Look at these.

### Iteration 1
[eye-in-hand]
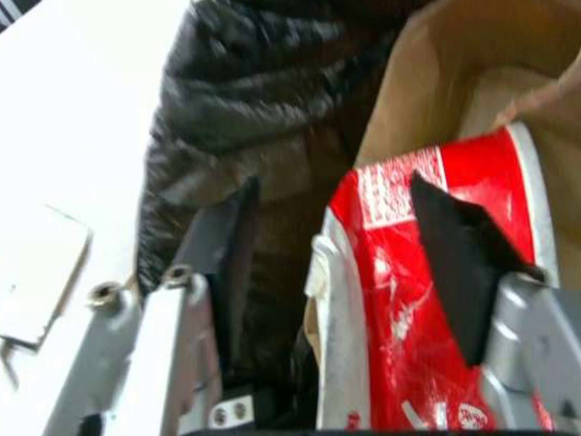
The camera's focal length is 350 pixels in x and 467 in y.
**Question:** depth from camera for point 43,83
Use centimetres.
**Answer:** 60.1cm

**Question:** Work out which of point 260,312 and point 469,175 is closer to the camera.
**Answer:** Point 469,175


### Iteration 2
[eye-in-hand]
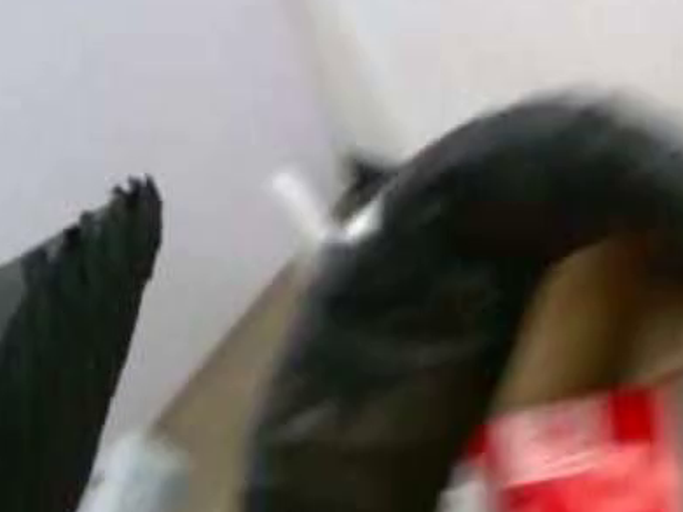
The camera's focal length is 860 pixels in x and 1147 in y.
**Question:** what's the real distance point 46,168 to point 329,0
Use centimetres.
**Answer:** 34.6cm

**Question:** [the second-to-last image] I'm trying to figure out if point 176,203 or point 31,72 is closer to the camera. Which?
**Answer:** Point 176,203

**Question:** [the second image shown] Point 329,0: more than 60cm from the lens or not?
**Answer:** Yes

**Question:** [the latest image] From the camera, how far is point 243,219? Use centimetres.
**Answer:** 102.6cm

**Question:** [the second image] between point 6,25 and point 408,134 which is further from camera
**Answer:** Point 408,134

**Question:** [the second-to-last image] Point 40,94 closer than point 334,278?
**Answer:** No

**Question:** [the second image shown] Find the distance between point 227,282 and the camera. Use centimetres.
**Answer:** 102.7cm

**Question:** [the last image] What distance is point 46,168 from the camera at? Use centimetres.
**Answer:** 85.9cm

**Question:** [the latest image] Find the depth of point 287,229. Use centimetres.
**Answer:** 107.5cm

